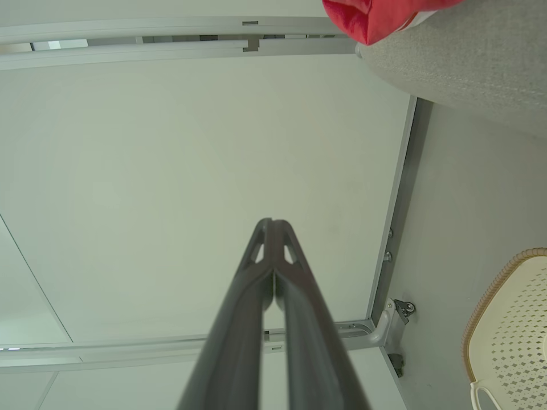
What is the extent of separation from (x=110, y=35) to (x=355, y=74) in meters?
0.58

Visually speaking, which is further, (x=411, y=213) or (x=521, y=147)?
(x=411, y=213)

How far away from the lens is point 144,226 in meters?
0.83

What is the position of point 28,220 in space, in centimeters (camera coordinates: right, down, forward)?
(-72.8, 4.5, 78.5)

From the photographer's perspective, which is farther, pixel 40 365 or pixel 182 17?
pixel 40 365

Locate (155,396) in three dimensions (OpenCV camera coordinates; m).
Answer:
(-0.378, 0.617, 0.871)

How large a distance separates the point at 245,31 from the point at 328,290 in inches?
33.45

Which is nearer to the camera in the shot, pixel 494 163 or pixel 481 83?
pixel 481 83

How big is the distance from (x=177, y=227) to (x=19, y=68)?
54.7cm

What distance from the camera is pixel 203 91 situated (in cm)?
67.8

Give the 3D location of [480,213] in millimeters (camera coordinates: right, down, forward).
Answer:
(457, 20, 621)

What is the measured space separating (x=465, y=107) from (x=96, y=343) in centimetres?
133.4

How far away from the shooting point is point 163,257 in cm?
88.8

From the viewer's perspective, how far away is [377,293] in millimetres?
1116

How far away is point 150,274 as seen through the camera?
91.7 cm

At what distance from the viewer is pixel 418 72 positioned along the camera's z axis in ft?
0.91

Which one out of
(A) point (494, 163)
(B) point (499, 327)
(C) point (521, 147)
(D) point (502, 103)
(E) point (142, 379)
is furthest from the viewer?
(E) point (142, 379)

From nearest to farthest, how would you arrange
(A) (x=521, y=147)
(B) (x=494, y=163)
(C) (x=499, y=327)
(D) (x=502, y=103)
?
(D) (x=502, y=103) → (C) (x=499, y=327) → (A) (x=521, y=147) → (B) (x=494, y=163)

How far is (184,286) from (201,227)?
25.0 centimetres

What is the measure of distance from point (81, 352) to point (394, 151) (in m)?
1.31

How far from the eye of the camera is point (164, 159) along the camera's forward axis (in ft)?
2.44

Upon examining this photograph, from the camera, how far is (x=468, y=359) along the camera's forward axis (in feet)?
1.55

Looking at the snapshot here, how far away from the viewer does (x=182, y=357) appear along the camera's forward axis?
0.99 meters
